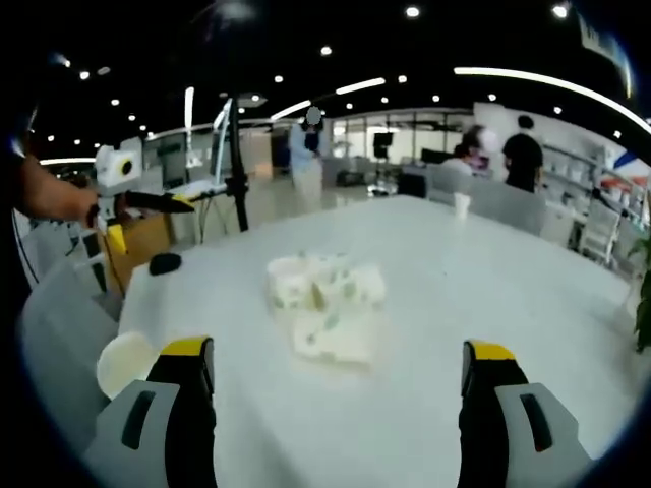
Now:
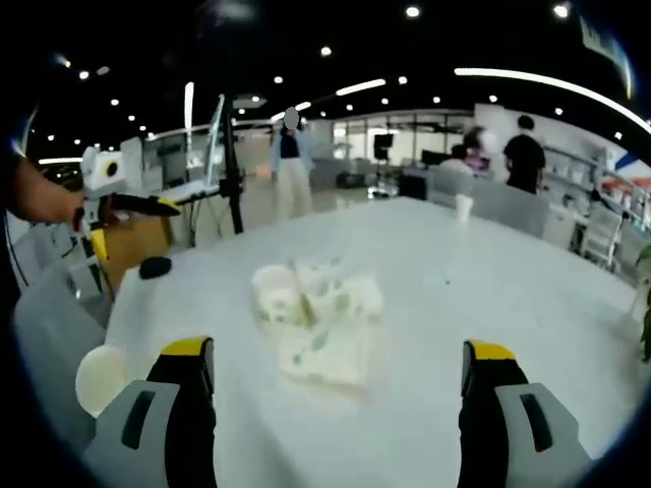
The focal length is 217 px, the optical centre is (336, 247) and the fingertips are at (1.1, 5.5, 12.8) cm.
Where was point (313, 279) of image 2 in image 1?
[323, 269]
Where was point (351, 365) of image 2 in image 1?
[359, 345]
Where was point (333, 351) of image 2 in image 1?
[342, 332]
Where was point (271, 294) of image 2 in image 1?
[286, 281]
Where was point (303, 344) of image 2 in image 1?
[317, 324]
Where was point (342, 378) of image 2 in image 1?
[351, 356]
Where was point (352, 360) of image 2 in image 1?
[359, 340]
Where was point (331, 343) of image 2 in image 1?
[341, 324]
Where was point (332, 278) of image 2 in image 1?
[339, 268]
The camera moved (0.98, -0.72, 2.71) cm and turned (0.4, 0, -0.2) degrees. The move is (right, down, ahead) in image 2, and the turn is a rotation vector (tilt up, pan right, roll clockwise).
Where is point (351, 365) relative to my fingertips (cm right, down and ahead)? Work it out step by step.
Match in image 1: (359, 345)
Lens distortion: too large to triangulate
Depth ≈ 17.0 cm
Right of the camera ≈ 1.3 cm
Down from the camera ≈ 10.4 cm
From the fingertips = (right, down, depth) − fingertips = (1.3, 10.4, 17.0) − (1.1, 5.5, 12.8) = (0.2, 4.9, 4.2) cm
Is that point where the fingertips would close? no
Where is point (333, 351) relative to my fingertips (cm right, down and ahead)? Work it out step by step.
Match in image 1: (342, 332)
Lens distortion: too large to triangulate
Depth ≈ 17.2 cm
Right of the camera ≈ -0.3 cm
Down from the camera ≈ 9.1 cm
From the fingertips = (right, down, depth) − fingertips = (-0.3, 9.1, 17.2) − (1.1, 5.5, 12.8) = (-1.4, 3.6, 4.4) cm
Is that point where the fingertips would close? no
